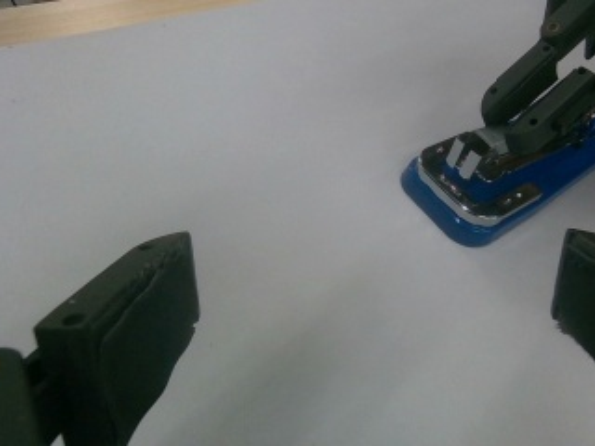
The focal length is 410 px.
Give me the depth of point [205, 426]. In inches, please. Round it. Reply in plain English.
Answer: It's 5 inches away.
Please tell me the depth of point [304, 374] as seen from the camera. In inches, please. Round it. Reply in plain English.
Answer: 6 inches from the camera.
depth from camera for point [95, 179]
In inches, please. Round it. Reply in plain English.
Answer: It's roughly 8 inches from the lens.
